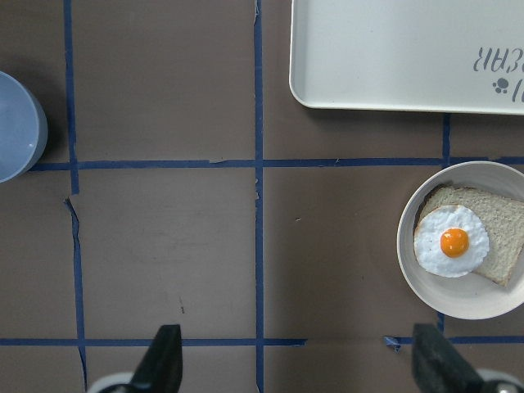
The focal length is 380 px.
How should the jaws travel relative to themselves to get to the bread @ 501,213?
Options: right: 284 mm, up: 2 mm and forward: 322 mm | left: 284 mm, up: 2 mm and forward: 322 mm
right: 284 mm, up: 2 mm and forward: 322 mm
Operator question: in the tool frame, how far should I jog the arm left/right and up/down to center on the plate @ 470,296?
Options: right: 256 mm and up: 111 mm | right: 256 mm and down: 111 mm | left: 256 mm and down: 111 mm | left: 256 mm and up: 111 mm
right: 256 mm and down: 111 mm
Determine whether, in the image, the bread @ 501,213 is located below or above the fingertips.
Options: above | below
above
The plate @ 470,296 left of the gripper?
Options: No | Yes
No
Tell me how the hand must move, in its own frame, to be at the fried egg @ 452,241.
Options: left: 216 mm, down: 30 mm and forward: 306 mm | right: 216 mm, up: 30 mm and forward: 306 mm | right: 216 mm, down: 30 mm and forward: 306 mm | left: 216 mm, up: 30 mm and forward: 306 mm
right: 216 mm, down: 30 mm and forward: 306 mm
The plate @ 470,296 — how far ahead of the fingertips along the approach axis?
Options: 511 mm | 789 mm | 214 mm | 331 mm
331 mm
